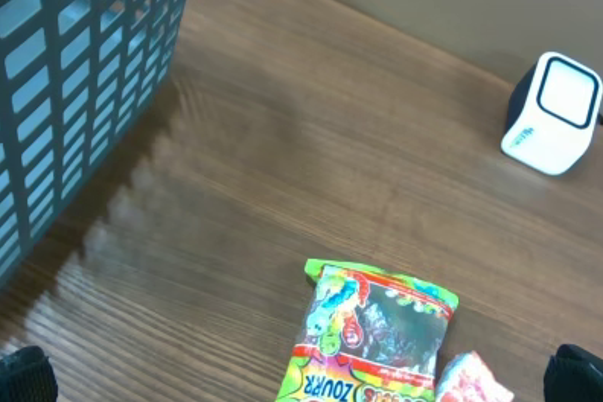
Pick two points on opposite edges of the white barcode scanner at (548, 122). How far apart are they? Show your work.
Actual size ≈ 13.9 cm
Opposite edges: (528, 163), (579, 62)
Size in the image = √((579 − 528)² + (163 − 62)²) = 113 px
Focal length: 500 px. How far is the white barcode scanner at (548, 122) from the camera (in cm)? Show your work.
Distance from the camera = focal length × actual size ÷ size in the image = 500 × 13.9 ÷ 113 = 61.5 cm
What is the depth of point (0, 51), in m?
0.196
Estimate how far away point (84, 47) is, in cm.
26.7
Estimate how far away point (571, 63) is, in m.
0.604
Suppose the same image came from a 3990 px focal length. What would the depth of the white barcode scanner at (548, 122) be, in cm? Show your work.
Distance from the camera = focal length × actual size ÷ size in the image = 3990 × 13.9 ÷ 113 = 490.8 cm
